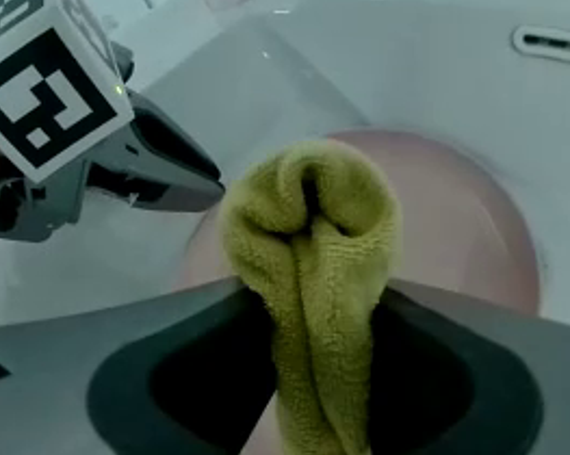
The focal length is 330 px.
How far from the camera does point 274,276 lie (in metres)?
0.087

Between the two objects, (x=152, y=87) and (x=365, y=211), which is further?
(x=152, y=87)

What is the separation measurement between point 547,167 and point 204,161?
0.262 meters

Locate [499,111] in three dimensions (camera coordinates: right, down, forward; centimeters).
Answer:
(14.8, -7.2, 18.6)

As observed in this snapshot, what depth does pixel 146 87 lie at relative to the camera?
0.953ft

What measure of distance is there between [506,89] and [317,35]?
17.9 cm

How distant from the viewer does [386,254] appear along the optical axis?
8.2cm

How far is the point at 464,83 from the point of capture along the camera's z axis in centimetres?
19.3

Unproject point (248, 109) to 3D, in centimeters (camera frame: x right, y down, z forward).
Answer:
(-4.3, -12.9, 34.9)

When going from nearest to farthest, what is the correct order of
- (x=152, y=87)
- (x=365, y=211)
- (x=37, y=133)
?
1. (x=365, y=211)
2. (x=37, y=133)
3. (x=152, y=87)

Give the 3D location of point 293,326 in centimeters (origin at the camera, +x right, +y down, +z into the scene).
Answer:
(0.2, 2.6, 9.0)

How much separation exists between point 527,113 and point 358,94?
5.97 inches

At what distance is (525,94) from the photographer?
16.4 cm

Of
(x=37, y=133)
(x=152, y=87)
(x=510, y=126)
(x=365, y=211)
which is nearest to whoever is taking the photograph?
(x=365, y=211)

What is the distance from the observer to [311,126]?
12.72 inches

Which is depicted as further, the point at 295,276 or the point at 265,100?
the point at 265,100

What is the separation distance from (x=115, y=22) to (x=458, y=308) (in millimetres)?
1453

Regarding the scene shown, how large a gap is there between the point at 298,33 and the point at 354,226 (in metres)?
0.276

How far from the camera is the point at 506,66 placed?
162 millimetres

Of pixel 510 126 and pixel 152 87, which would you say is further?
pixel 152 87

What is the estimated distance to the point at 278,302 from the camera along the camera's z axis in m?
0.088

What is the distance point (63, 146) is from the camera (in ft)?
0.487

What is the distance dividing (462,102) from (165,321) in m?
0.230
